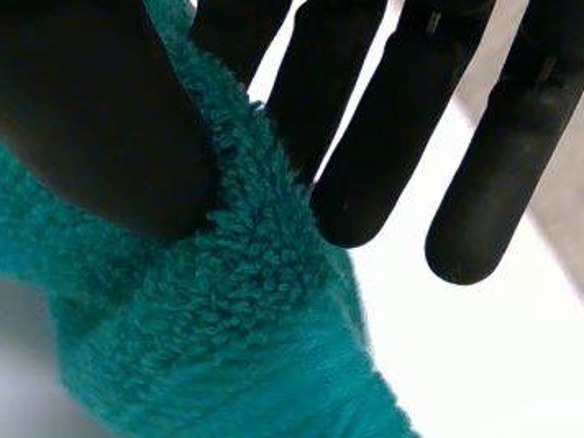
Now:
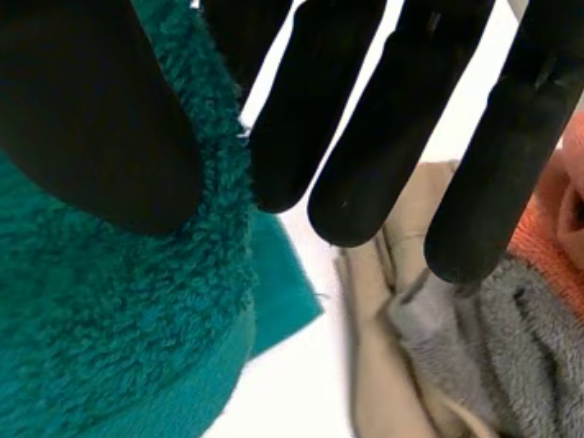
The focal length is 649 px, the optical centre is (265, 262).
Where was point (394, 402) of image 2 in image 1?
out of view
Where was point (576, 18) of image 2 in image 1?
on the gripper
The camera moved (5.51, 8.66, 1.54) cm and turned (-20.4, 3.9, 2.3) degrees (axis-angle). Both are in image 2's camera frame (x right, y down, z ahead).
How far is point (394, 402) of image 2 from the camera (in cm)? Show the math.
Same point in image 1: out of view, so can't triangulate
Estimated depth ~ 31.5 cm
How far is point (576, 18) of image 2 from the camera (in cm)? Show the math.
Same point in image 1: it moves with the camera, so can't triangulate
Estimated depth ~ 10.9 cm
